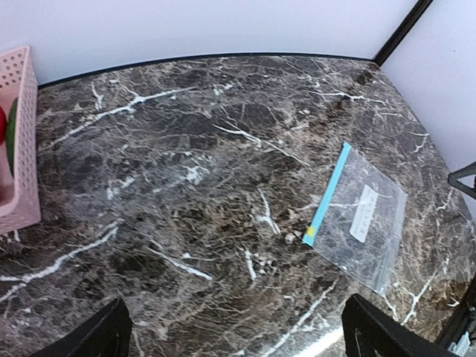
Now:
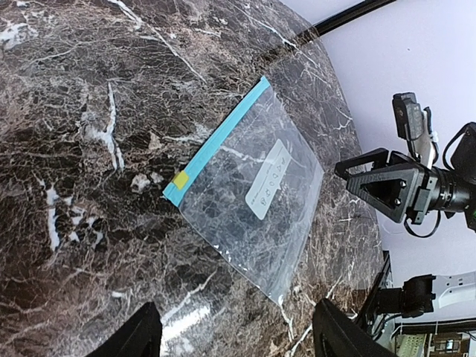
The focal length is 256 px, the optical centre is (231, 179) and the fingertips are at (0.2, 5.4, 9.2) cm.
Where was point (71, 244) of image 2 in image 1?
[262, 275]
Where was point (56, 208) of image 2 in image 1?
[251, 260]
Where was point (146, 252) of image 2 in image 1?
[299, 273]
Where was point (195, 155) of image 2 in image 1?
[315, 215]
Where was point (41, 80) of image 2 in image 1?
[223, 197]
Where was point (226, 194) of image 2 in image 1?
[337, 232]
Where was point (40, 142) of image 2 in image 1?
[235, 229]
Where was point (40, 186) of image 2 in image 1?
[241, 251]
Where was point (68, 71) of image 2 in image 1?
[235, 188]
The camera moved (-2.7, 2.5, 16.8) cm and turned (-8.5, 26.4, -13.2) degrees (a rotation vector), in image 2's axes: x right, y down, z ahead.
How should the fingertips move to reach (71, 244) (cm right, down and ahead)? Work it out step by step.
Same point in image 1: (262, 275)
Lens distortion: too large to triangulate
Depth ≈ 13.6 cm
Right of the camera ≈ -10.1 cm
Down from the camera ≈ 4.1 cm
Offset = (right, down, depth) - fingertips = (-10.1, 4.1, 13.6) - (0.2, 5.4, 9.2) = (-10.3, -1.3, 4.4) cm
If I closed now, would that point be between the fingertips? no
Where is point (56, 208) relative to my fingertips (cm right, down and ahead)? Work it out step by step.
Same point in image 1: (251, 260)
Lens distortion: too large to triangulate
Depth ≈ 13.4 cm
Right of the camera ≈ -11.1 cm
Down from the camera ≈ 1.8 cm
Offset = (right, down, depth) - fingertips = (-11.1, 1.8, 13.4) - (0.2, 5.4, 9.2) = (-11.3, -3.6, 4.2) cm
If I closed now, would that point be between the fingertips? no
